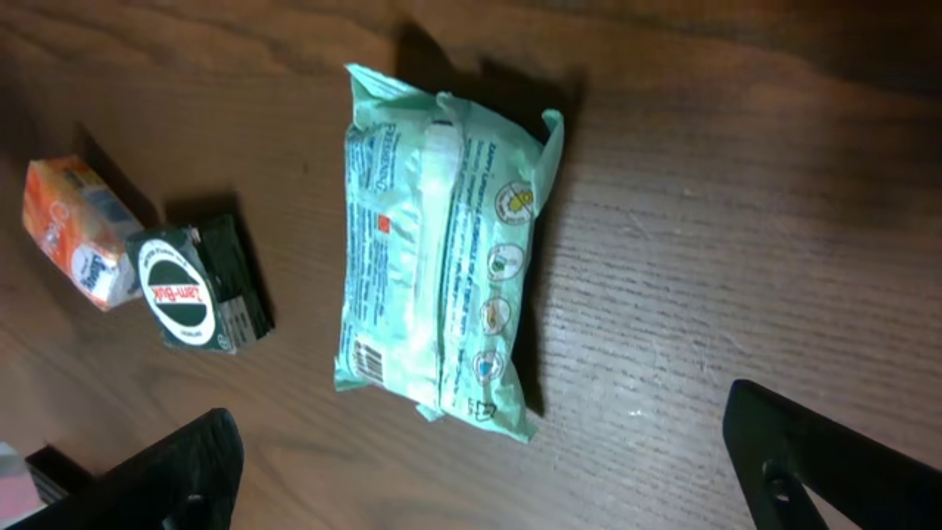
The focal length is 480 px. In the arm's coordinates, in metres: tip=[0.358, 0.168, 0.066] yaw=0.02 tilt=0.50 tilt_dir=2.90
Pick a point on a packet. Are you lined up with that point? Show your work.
Packet: pixel (442, 265)
Going straight down, the gripper lands at: (575, 307)
Error right in the picture ≈ -0.033 m
Error up in the picture ≈ 0.019 m
Picture right, in the arm's axes = (cos(yaw), sin(yaw)) = (cos(0.02), sin(0.02)) = (1.000, 0.020)
Picture up, in the arm's axes = (-sin(yaw), cos(yaw)) = (-0.020, 1.000)
Move = error right × picture right + error up × picture up = -0.033 × (1.000, 0.020) + 0.019 × (-0.020, 1.000) = (-0.033, 0.018) m
Target = tip + move = (0.358, 0.168) + (-0.033, 0.018) = (0.325, 0.186) m
Distance to move = √((-0.033)² + 0.018²) = 0.038 m
Lined up (within 0.02 m)? 0.038 ≥ 0.02, so no
